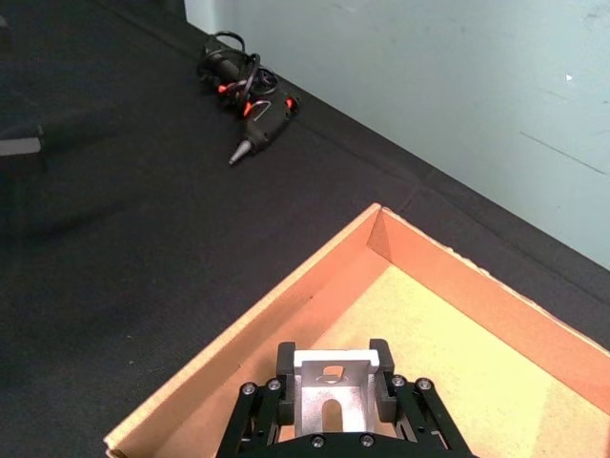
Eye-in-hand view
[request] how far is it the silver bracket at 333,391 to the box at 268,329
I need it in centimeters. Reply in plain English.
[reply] 6.8 centimetres
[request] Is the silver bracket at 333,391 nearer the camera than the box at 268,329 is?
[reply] yes
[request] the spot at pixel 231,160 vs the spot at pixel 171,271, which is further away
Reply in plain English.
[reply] The spot at pixel 231,160 is more distant.
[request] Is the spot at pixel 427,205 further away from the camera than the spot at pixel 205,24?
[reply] no
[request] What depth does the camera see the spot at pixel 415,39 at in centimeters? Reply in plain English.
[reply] The depth is 58.7 centimetres.
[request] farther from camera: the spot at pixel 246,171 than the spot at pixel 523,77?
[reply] no
